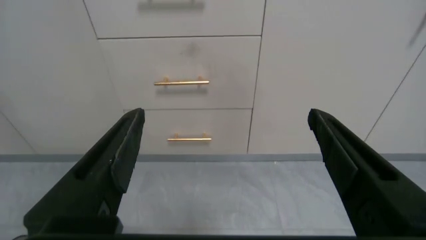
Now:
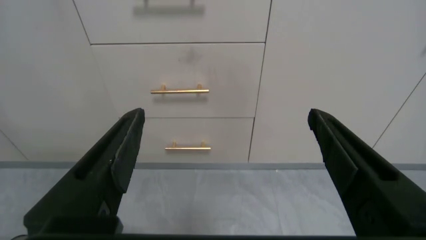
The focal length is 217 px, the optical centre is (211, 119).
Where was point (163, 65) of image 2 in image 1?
[166, 59]
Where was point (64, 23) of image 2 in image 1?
[74, 18]
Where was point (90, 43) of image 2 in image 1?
[97, 38]
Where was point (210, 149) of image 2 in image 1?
[210, 139]
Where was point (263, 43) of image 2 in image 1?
[260, 36]
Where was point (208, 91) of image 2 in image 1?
[208, 82]
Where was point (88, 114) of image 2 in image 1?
[95, 107]
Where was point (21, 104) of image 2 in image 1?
[31, 98]
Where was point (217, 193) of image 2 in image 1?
[217, 183]
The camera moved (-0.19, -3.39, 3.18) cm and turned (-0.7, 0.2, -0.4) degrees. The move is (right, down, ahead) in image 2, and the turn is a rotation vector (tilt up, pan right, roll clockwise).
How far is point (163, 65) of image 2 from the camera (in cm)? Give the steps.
In image 1: (166, 59)
Lens distortion: small
Without the rotation = (166, 59) rotated by (0.7, -0.2, 0.4) degrees = (165, 56)
Shift in y = 56 − 65 = -9 px, too small to triangulate
Depth by eye ≈ 54.3 cm
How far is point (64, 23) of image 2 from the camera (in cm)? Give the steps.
In image 1: (74, 18)
Lens distortion: small
Without the rotation = (74, 18) rotated by (0.7, -0.2, 0.4) degrees = (73, 14)
Shift in x = 73 − 64 = 9 px, too small to triangulate
Depth by eye ≈ 47.2 cm
